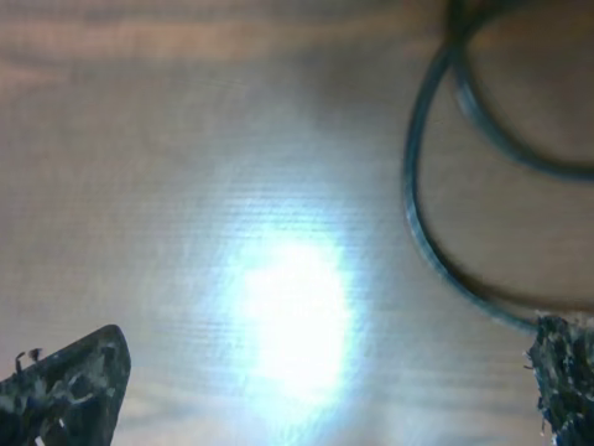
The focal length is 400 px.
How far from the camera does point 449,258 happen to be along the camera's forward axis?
16.8cm

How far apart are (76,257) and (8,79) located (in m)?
0.088

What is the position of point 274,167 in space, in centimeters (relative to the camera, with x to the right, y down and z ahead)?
(-1.0, -2.4, 17.3)

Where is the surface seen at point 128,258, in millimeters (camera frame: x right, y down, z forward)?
(-85, 18, 207)

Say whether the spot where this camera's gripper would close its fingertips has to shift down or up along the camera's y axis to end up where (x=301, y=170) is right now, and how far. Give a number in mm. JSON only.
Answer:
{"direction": "up", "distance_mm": 57}

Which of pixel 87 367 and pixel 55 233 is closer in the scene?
pixel 87 367

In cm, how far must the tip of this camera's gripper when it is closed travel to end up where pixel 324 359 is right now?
11.2

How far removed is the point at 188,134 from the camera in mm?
176

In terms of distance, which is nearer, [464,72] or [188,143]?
[464,72]

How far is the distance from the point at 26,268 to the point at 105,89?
113 mm

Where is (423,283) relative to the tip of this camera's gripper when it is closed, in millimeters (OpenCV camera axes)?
(51, -8, 80)

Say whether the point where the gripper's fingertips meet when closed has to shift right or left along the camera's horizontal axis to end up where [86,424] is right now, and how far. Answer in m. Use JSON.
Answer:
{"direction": "left", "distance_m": 0.049}

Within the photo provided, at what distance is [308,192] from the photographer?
0.568ft

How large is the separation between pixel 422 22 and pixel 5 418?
0.513 feet

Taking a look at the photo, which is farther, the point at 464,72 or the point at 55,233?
the point at 55,233

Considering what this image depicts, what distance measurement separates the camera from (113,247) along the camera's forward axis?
206 mm

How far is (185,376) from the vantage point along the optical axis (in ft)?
0.740

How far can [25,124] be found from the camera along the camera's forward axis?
0.635 ft

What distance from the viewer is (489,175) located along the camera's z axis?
0.154 m

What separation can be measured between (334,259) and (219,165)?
2.59 inches

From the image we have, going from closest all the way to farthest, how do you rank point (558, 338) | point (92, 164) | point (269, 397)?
point (558, 338) → point (92, 164) → point (269, 397)

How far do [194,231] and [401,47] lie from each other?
0.120m

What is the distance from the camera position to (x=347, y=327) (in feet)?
0.629

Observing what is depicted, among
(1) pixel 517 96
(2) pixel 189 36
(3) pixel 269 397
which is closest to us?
(1) pixel 517 96

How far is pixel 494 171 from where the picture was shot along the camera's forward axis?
0.500 ft

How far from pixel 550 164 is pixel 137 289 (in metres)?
0.198

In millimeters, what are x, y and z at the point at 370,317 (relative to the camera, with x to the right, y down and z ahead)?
(35, 44, 187)
